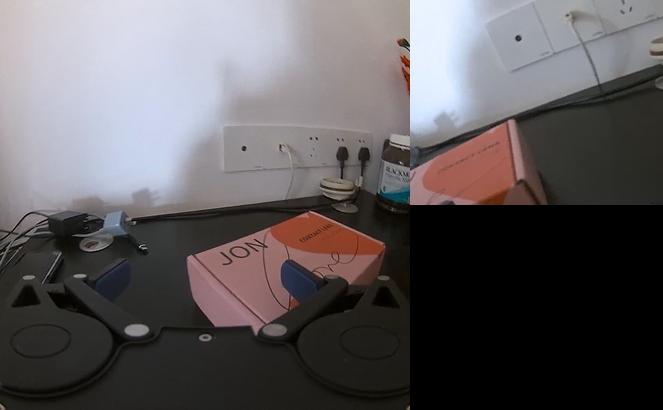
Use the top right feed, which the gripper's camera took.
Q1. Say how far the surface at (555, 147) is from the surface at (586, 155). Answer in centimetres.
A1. approx. 5.1 centimetres

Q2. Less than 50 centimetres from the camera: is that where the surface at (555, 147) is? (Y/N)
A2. Y

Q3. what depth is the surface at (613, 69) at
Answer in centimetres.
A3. approx. 43.9 centimetres

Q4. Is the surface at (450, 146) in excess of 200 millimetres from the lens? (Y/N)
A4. Y

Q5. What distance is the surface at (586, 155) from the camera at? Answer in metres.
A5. approx. 0.273 metres

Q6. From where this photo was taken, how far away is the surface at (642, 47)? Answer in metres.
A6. approx. 0.418 metres

